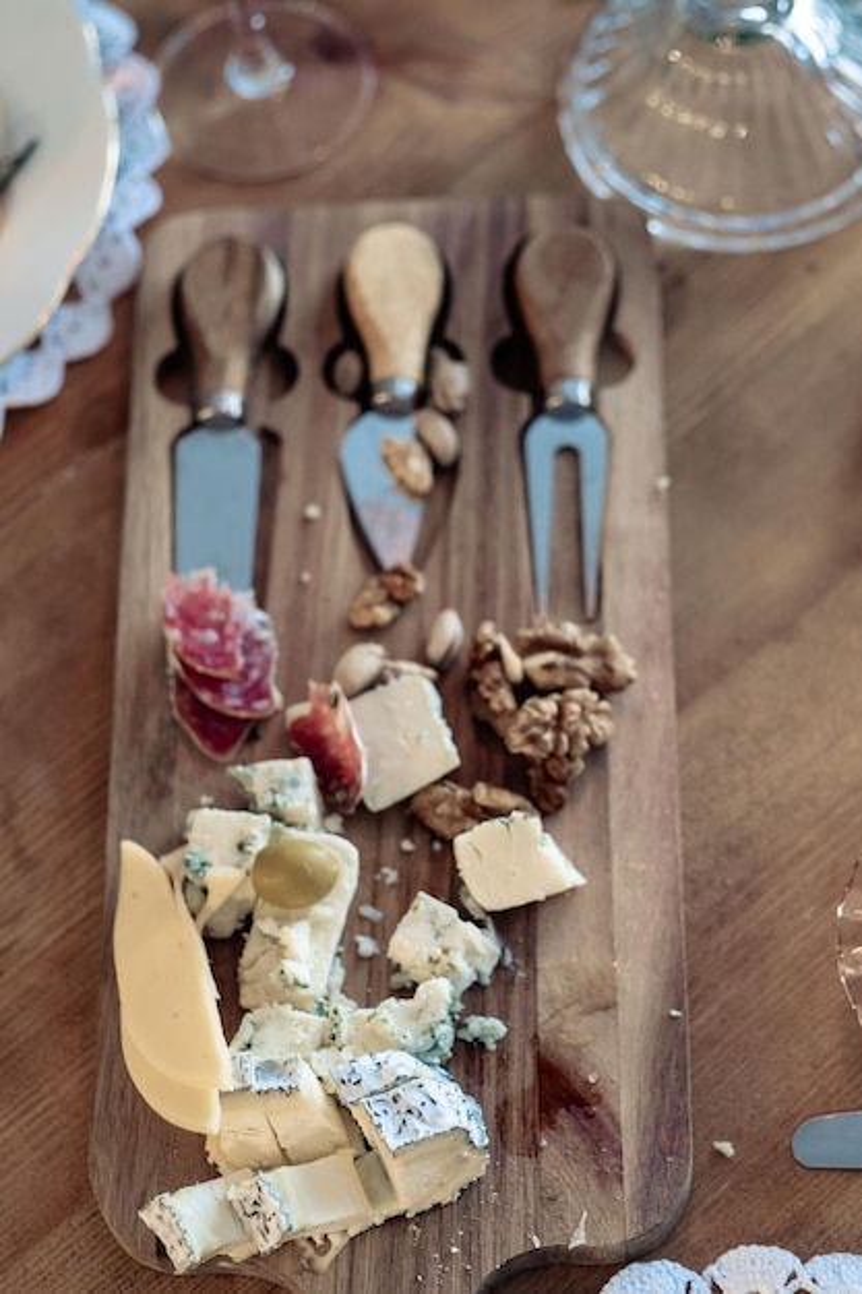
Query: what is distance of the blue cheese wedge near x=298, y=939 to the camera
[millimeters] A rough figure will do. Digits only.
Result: 815
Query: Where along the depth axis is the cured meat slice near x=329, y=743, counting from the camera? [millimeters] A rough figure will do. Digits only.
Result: 850
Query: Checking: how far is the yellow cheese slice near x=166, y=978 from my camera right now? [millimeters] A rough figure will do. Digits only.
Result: 820
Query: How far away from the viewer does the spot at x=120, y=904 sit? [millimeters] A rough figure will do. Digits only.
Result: 839
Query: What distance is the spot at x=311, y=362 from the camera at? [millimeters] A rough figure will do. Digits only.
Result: 930
